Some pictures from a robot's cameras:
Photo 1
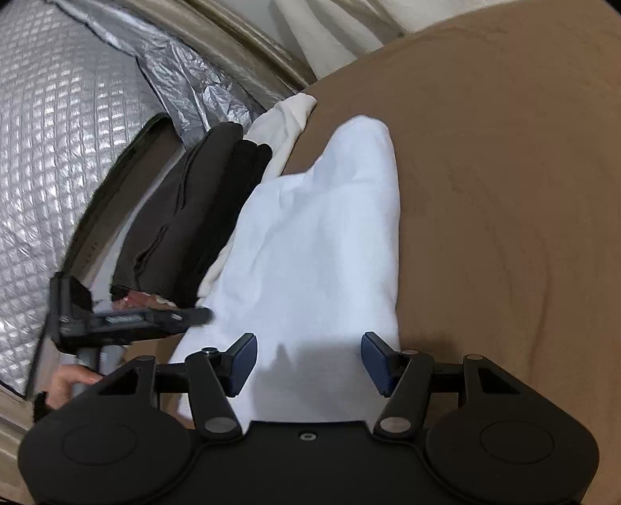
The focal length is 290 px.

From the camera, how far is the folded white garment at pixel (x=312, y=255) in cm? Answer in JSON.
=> {"value_cm": 23}
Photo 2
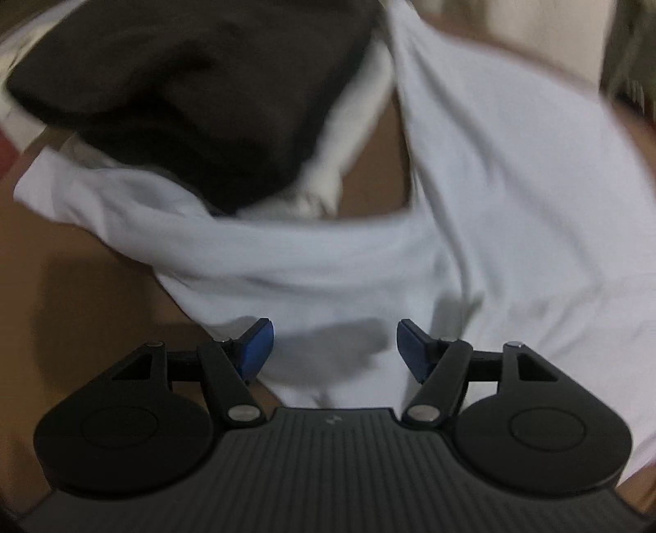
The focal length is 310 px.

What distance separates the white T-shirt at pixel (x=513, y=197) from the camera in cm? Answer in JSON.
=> {"value_cm": 22}
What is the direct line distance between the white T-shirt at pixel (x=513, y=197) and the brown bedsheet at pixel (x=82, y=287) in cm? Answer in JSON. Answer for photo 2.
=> {"value_cm": 33}
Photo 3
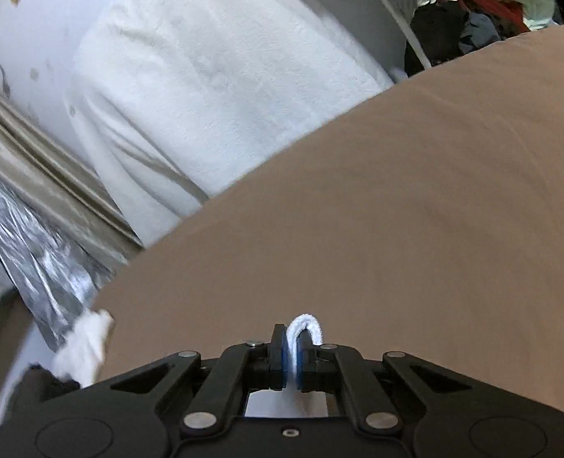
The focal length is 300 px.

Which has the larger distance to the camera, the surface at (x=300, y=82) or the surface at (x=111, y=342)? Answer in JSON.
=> {"value": "surface at (x=300, y=82)"}
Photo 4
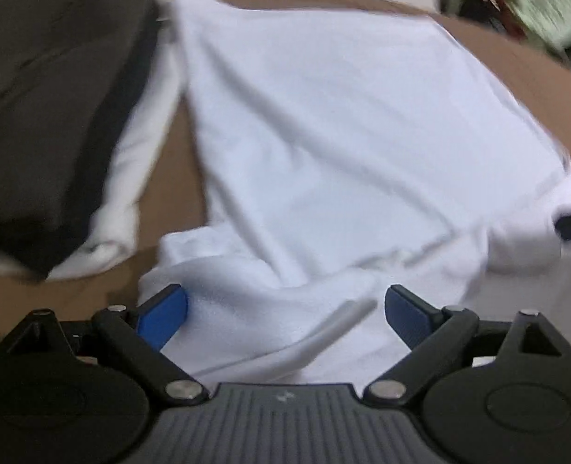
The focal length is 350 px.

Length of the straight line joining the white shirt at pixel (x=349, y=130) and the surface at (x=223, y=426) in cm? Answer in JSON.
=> {"value_cm": 31}
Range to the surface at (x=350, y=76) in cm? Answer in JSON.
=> {"value_cm": 39}
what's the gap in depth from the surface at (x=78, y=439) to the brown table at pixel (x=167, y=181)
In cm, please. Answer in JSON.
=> {"value_cm": 23}
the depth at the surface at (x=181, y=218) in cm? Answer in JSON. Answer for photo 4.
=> {"value_cm": 26}
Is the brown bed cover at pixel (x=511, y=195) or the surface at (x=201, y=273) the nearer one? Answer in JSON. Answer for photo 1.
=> {"value": "brown bed cover at pixel (x=511, y=195)"}
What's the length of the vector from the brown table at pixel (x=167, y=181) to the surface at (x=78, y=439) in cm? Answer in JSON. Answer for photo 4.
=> {"value_cm": 25}
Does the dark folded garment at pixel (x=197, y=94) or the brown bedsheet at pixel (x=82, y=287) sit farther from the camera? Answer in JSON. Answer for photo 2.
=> {"value": "brown bedsheet"}
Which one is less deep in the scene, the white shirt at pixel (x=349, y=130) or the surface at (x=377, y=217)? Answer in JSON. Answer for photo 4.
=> {"value": "surface at (x=377, y=217)"}
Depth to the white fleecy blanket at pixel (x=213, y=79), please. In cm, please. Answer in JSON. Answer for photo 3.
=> {"value_cm": 59}
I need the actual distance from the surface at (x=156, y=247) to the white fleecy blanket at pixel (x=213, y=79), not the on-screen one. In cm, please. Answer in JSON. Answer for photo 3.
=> {"value_cm": 38}
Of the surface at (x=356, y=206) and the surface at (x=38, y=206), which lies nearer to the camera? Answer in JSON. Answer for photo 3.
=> {"value": "surface at (x=356, y=206)"}
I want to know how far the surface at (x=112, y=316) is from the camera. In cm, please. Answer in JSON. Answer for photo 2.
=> {"value_cm": 15}
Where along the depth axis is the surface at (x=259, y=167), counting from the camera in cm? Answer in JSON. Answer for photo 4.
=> {"value_cm": 29}
